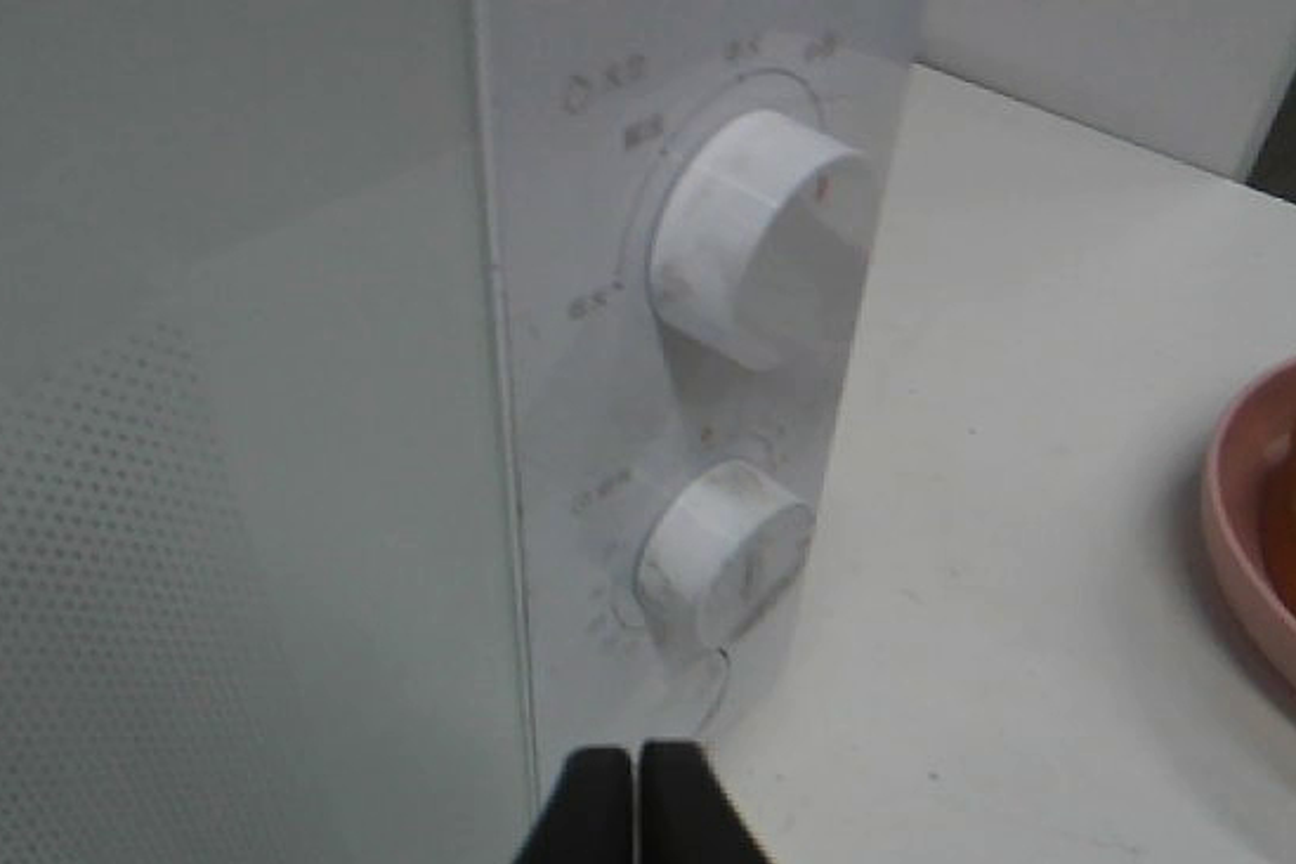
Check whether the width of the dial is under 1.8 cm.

no

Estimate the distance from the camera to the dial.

The dial is at a depth of 23.8 cm.

